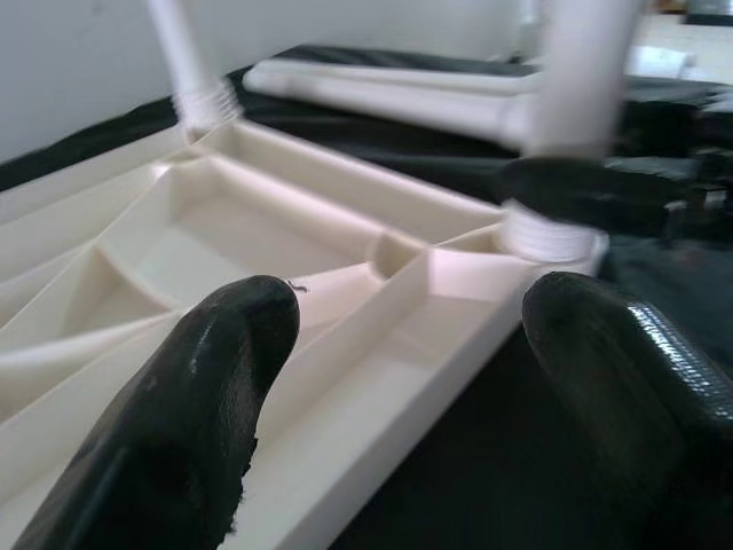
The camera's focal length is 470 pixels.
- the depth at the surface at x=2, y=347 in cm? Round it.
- 23 centimetres
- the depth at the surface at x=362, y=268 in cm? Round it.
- 24 centimetres
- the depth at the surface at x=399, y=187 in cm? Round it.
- 31 centimetres
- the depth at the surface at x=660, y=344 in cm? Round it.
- 7 centimetres
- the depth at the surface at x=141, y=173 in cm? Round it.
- 35 centimetres
